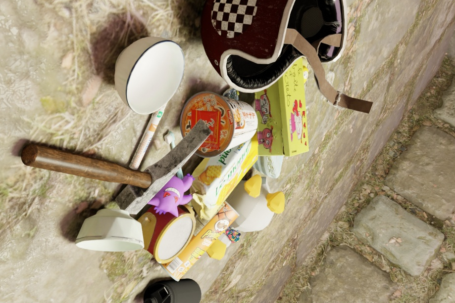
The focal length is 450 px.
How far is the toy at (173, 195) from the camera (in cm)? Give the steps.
Edge pixels: (192, 175), (156, 213)
Physical span across the line of sight: about 10.4 cm
Span in pixels = sqrt((192 - 156)^2 + (213 - 175)^2) = 52 px
Depth = focal length * physical span / span in pixels = 450 * 10.4 / 52 = 90.0 cm
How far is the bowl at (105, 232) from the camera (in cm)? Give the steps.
Edge pixels: (75, 241), (143, 241)
Physical span across the line of sight: about 12.0 cm
Span in pixels = 143 - 75 = 68 px
Depth = focal length * physical span / span in pixels = 450 * 12.0 / 68 = 79.4 cm
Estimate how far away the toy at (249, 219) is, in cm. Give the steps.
Edge pixels: (210, 257), (281, 191)
Physical span across the line of sight: about 26.6 cm
Span in pixels = sqrt((281 - 210)^2 + (257 - 191)^2) = 97 px
Depth = focal length * physical span / span in pixels = 450 * 26.6 / 97 = 123.4 cm
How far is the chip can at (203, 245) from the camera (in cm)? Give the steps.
Edge pixels: (168, 274), (234, 210)
Physical span across the line of sight: about 22.6 cm
Span in pixels = sqrt((234 - 168)^2 + (274 - 210)^2) = 92 px
Depth = focal length * physical span / span in pixels = 450 * 22.6 / 92 = 110.5 cm
